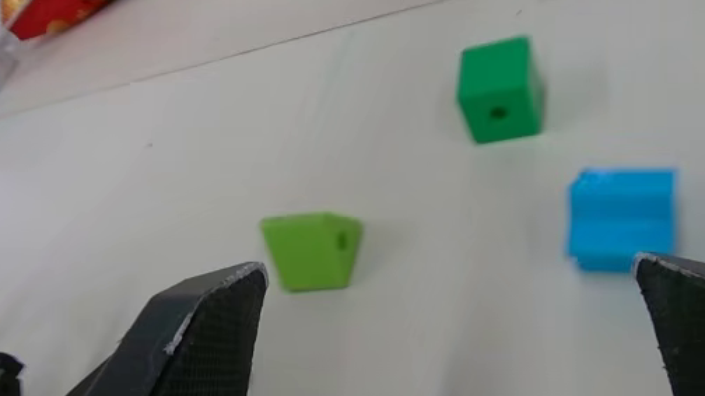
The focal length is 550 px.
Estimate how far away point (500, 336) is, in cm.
17.8
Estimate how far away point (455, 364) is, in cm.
17.8
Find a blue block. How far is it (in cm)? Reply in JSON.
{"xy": [620, 207], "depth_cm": 16.0}
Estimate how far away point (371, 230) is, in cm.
23.0
